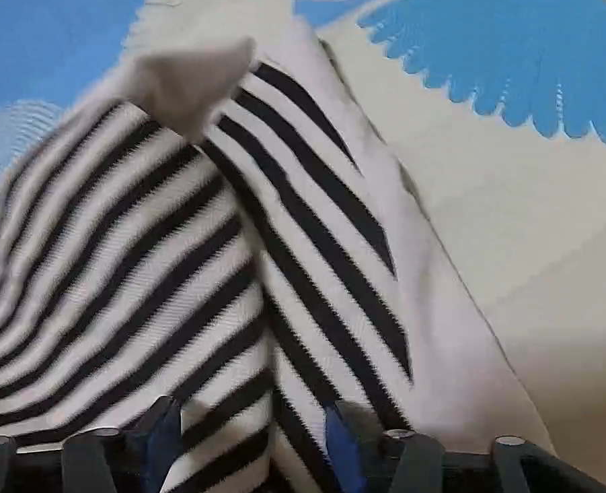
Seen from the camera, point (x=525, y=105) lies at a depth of eight inches.
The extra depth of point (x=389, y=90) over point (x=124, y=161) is two inches.
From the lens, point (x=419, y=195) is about eight inches away.
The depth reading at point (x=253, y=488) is six inches.
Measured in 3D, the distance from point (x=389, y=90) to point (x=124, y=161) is five inches.
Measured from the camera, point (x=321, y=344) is seven inches away.
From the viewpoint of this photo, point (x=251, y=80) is nine inches away.
